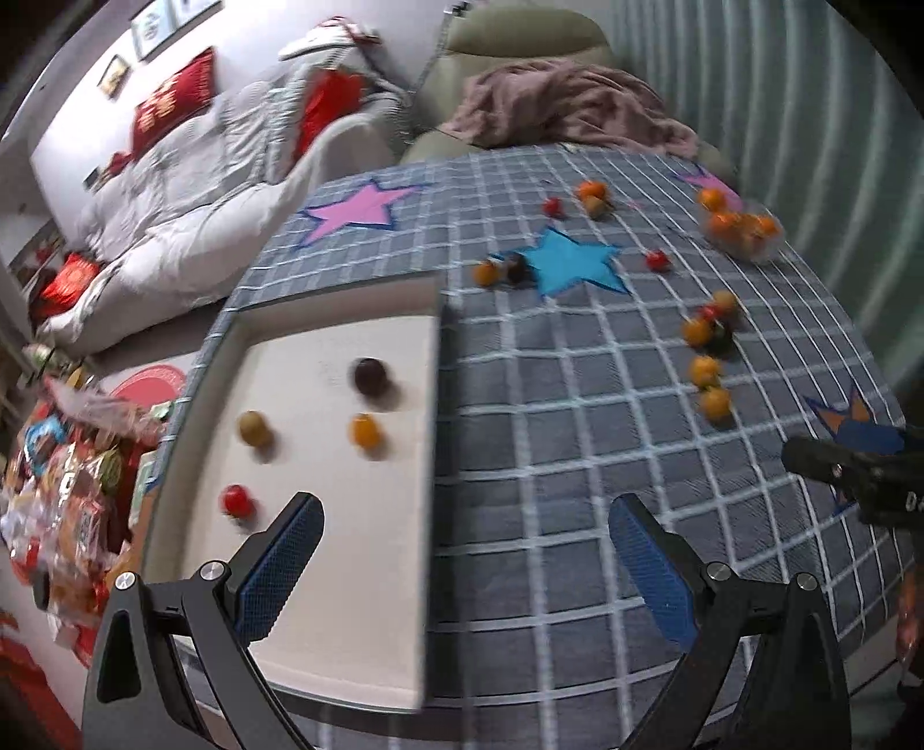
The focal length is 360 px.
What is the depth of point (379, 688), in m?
0.134
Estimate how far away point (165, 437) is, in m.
0.243
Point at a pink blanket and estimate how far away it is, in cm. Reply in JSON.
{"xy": [566, 109], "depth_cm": 71.8}
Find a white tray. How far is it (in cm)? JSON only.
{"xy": [324, 577], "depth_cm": 17.3}
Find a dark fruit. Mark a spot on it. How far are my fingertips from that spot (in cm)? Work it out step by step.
Where the fingertips would meet: pixel (465, 487), depth ~ 13.1 cm
Dark fruit: pixel (369, 375), depth ~ 22.8 cm
Ahead = object depth - fingertip depth = 22.8 - 13.1 = 9.7 cm
Right of the fingertips ~ -6.3 cm
Down from the fingertips ~ -4.7 cm
Total distance = sqrt(ahead**2 + right**2 + down**2) = sqrt(9.7**2 + (-6.3)**2 + (-4.7)**2) = 12.5 cm
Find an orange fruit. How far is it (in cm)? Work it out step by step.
Location: (365, 431)
Opposite edges: (366, 413), (366, 450)
Size in the image = 450 - 413 = 37 px
Real size ~ 2.2 cm
Distance from the camera = focal length * real size / size in the image = 360 * 2.2 / 37 = 21.4 cm
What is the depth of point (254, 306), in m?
0.290
